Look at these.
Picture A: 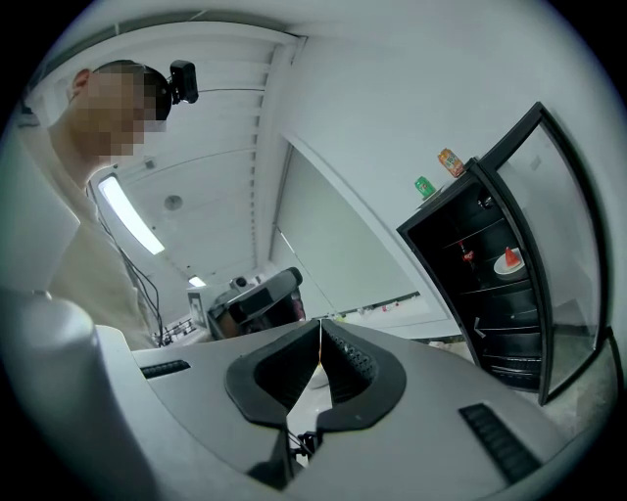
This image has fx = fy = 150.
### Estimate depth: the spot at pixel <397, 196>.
Approximately 0.82 m

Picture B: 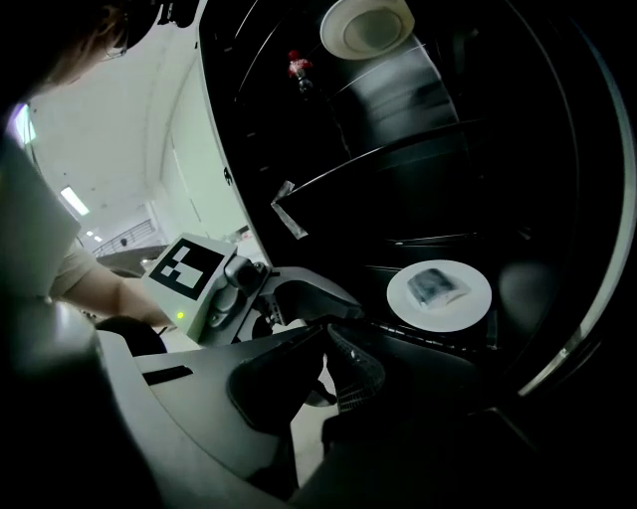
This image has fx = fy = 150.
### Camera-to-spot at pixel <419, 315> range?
Approximately 0.17 m

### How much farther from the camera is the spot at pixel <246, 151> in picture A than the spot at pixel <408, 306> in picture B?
1.41 m

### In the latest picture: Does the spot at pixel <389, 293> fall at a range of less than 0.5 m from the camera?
Yes

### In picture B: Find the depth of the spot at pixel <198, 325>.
Approximately 0.09 m

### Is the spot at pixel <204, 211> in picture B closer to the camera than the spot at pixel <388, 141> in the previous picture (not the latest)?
No

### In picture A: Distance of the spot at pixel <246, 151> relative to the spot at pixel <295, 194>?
Approximately 0.87 m

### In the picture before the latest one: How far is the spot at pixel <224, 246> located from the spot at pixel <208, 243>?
Approximately 0.41 m

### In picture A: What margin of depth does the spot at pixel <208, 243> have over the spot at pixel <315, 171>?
Approximately 0.93 m

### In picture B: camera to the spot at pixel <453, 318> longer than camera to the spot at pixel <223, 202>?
No

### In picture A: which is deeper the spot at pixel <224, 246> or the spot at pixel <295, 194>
The spot at pixel <224, 246>

